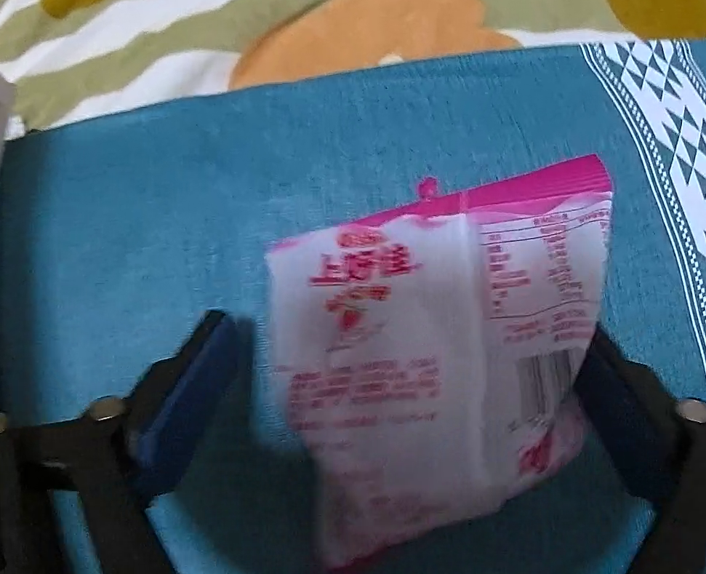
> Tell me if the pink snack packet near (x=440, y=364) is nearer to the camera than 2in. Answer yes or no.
No
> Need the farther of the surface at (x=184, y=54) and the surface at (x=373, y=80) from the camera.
The surface at (x=184, y=54)
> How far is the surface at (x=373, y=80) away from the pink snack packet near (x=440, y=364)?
About 4.2in
